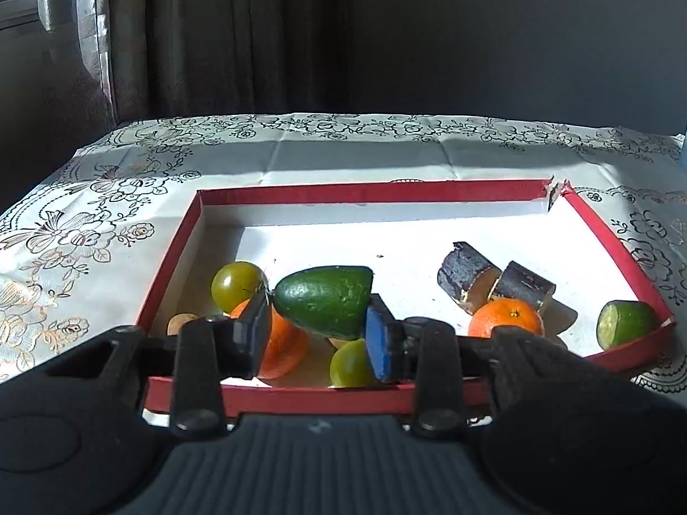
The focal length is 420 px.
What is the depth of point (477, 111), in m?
1.20
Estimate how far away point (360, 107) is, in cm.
132.8
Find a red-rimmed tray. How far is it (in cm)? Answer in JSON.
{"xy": [175, 270], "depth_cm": 25.7}
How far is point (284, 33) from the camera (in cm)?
93.7
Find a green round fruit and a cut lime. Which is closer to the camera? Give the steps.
Green round fruit: at (236, 285), depth ≈ 23.1 cm
Cut lime: at (624, 323), depth ≈ 18.4 cm
Depths: 18.4 < 23.1
Answer: cut lime
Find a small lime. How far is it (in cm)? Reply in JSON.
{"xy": [349, 365], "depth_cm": 17.7}
